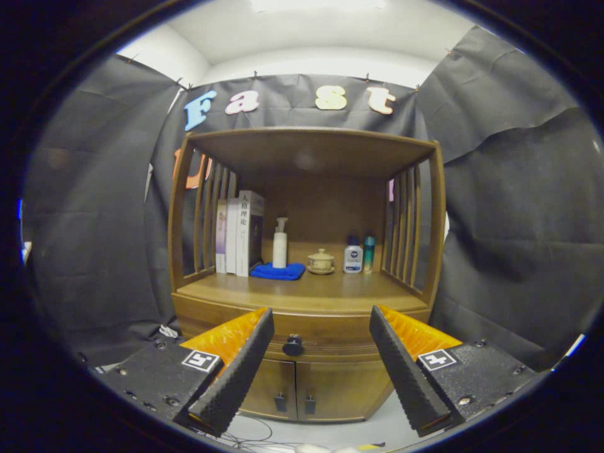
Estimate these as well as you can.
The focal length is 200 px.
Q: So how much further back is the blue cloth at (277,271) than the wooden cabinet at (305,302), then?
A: approximately 6.4 inches
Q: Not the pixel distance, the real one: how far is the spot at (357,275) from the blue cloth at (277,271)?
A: approximately 9.6 inches
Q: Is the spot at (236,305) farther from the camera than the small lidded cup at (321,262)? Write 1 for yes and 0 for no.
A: 0
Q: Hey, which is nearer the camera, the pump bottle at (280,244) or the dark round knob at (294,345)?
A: the dark round knob
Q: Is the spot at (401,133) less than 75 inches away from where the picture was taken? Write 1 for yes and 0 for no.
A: 1
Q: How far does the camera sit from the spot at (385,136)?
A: approximately 13.2 inches
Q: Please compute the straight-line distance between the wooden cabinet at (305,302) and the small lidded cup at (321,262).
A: approximately 9.1 inches
